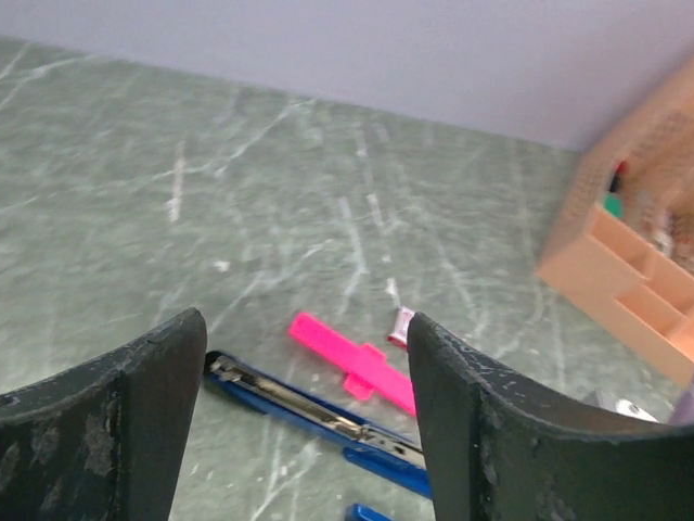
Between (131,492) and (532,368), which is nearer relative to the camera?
(131,492)

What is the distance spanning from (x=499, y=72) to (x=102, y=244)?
547mm

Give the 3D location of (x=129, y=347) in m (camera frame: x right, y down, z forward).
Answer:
(-0.051, 0.021, 0.108)

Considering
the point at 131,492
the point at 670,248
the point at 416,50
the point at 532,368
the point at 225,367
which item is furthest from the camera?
the point at 670,248

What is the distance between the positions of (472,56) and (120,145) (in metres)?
0.450

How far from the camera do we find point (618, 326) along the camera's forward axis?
583 mm

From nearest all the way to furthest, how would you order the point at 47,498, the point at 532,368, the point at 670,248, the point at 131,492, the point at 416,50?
the point at 47,498
the point at 131,492
the point at 532,368
the point at 416,50
the point at 670,248

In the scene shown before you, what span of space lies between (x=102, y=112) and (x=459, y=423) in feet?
1.684

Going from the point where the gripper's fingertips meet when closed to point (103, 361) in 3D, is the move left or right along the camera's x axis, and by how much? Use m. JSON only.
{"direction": "left", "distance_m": 0.039}

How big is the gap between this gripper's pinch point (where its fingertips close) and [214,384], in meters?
0.260

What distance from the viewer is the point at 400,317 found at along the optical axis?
47.1 cm

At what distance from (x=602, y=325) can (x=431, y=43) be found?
1.348 feet

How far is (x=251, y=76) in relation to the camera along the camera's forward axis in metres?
0.586

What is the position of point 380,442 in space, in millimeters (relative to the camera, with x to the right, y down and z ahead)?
(26, 147, 380)

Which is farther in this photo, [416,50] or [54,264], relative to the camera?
[416,50]

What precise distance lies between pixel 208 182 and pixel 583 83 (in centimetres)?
55.6

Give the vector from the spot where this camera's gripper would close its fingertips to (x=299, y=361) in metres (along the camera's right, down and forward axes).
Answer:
(-0.029, 0.072, 0.269)

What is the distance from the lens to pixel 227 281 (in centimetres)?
43.2

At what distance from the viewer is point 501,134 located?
74.5cm

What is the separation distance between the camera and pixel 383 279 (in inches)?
19.81

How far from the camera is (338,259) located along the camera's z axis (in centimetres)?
49.5

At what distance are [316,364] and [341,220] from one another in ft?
0.567

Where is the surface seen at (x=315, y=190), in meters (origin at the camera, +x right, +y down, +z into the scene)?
(-0.037, -0.080, 0.534)

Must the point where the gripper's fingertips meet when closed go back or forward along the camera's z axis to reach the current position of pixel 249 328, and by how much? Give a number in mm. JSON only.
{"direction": "forward", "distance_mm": 268}

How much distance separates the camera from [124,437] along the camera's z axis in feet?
0.286

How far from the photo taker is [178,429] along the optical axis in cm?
12.2

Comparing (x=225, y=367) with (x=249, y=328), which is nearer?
(x=225, y=367)
